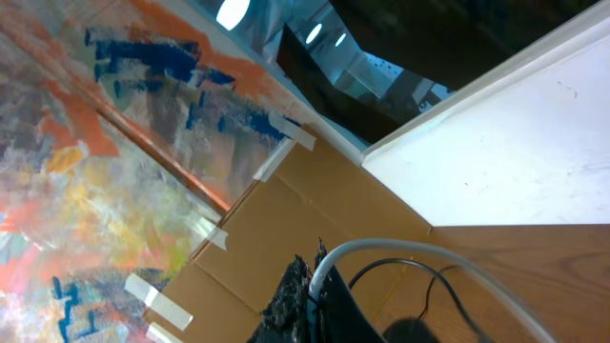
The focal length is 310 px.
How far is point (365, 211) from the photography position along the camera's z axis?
1098 millimetres

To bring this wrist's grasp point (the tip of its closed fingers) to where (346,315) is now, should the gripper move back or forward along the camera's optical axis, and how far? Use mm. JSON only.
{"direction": "back", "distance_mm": 35}

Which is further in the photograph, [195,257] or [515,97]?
[195,257]

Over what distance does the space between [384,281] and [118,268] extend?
0.851 metres

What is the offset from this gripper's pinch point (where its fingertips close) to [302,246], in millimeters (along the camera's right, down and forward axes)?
(2, 221, 939)

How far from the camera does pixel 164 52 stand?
1066 millimetres

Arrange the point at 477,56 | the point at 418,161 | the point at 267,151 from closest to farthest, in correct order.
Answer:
the point at 418,161, the point at 267,151, the point at 477,56

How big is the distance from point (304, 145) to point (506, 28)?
97.9cm

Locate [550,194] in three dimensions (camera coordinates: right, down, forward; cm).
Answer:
(51.1, 5.2, 62.9)

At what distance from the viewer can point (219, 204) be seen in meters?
1.011

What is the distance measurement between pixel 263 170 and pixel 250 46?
0.466 meters

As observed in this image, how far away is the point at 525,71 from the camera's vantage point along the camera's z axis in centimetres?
47.0

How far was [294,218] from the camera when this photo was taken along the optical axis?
1.046m

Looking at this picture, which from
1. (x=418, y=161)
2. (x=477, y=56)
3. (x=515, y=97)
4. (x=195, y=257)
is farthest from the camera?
(x=477, y=56)

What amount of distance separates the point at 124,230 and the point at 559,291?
1.095 m

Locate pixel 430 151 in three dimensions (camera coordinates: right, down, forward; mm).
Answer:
(326, -48, 783)

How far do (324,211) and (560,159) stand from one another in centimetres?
66.9

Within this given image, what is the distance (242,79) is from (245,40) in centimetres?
15.5

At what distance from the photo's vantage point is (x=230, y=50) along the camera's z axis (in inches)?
43.92

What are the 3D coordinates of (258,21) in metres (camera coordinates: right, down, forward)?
(-0.162, -0.558, 1.156)

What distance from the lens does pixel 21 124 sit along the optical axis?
36.71 inches

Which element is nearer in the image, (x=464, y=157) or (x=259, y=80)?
(x=464, y=157)

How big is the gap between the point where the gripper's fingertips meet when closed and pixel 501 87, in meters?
0.566

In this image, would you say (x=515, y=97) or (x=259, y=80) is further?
(x=259, y=80)

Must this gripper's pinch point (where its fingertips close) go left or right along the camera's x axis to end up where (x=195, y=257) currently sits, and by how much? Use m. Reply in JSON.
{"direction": "left", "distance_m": 0.331}

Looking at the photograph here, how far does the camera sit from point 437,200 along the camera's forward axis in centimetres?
95.9

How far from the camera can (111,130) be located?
0.987 meters
